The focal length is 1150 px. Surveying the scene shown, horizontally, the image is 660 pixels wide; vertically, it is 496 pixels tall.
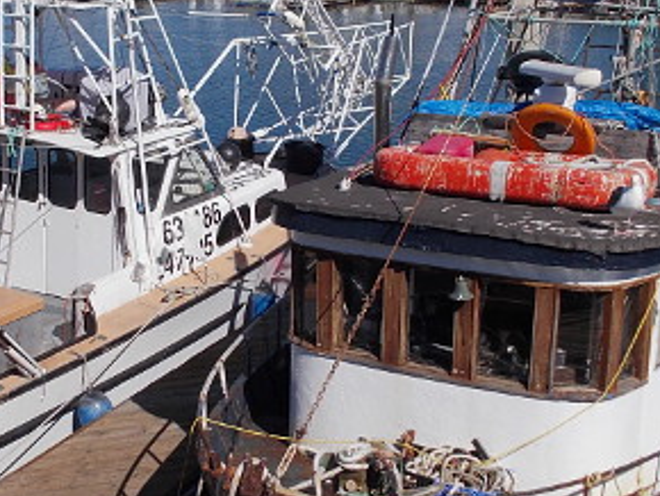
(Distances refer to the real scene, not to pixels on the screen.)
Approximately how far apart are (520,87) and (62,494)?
22.9 ft

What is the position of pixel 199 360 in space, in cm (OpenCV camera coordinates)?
(-179, 154, 1567)

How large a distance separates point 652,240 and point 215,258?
29.5 feet

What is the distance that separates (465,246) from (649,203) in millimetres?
2173

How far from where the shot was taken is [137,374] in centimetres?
1471

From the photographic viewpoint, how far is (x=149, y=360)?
48.6 feet

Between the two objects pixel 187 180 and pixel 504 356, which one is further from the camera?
pixel 187 180

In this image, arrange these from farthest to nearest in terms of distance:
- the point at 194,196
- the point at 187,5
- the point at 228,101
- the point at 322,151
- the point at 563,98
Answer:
1. the point at 187,5
2. the point at 228,101
3. the point at 322,151
4. the point at 194,196
5. the point at 563,98

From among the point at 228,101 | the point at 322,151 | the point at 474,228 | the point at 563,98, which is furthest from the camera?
the point at 228,101

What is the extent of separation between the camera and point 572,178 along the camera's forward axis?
947 cm

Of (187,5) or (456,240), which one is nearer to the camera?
(456,240)

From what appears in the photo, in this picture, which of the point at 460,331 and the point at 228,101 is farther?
the point at 228,101

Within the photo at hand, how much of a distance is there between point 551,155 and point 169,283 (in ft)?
23.5

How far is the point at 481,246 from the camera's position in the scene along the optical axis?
8.93m

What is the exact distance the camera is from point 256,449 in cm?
1023

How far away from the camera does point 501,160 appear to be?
9.71 m

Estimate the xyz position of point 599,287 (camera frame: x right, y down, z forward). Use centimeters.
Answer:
(201, 30, 899)

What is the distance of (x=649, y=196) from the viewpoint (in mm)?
10326

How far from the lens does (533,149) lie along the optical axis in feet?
34.6

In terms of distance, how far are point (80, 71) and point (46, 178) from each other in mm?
2144

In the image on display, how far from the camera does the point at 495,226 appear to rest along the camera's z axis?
8784 millimetres

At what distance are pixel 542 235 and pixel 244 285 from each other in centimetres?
829

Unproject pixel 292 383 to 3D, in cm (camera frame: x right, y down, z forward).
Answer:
(-34, 120, 1030)
